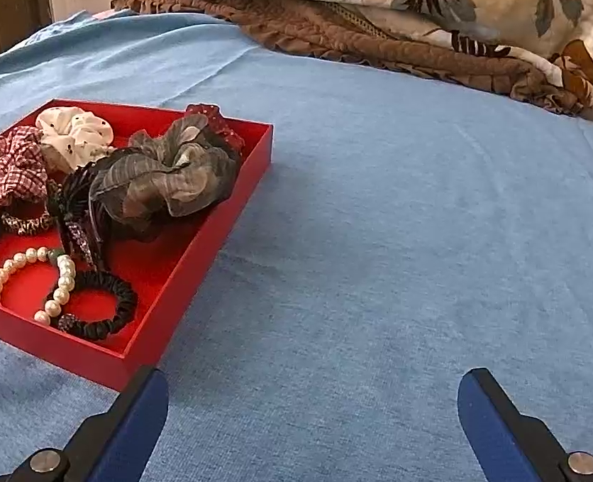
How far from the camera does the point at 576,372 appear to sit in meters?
0.213

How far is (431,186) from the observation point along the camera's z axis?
13.95 inches

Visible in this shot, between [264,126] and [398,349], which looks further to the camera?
[264,126]

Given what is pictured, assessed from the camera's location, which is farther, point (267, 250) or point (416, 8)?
point (416, 8)

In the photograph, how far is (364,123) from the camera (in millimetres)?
437

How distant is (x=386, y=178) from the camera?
36.0cm

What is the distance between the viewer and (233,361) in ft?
0.711

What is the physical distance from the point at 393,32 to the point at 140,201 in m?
0.490

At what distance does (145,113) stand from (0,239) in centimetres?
17.1

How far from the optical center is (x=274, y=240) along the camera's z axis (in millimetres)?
294

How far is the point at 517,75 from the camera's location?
53.7 centimetres

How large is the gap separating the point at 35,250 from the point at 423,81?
0.515m

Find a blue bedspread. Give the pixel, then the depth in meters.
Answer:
(391,260), 0.284 meters

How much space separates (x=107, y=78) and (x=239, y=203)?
14.14 inches

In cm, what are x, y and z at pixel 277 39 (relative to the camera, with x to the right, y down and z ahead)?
(-3.1, -30.7, 61.4)

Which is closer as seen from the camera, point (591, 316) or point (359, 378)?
point (359, 378)

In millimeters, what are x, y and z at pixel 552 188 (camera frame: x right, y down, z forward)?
(246, -52, 366)

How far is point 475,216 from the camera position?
0.326 metres
